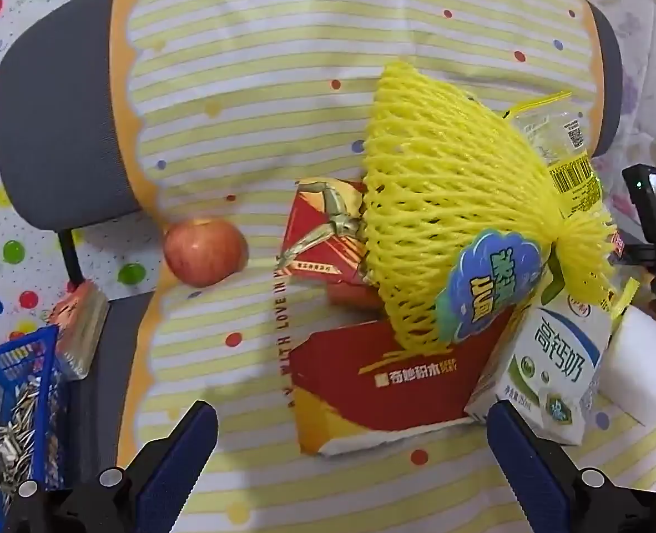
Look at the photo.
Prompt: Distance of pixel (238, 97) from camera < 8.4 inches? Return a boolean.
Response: false

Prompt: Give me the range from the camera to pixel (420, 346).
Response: 7.6 inches

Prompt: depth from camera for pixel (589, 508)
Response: 1.7 inches

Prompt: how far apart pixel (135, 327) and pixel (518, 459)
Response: 12.8 inches

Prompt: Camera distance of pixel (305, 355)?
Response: 8.4 inches

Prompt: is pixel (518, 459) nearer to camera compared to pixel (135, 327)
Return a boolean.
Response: true

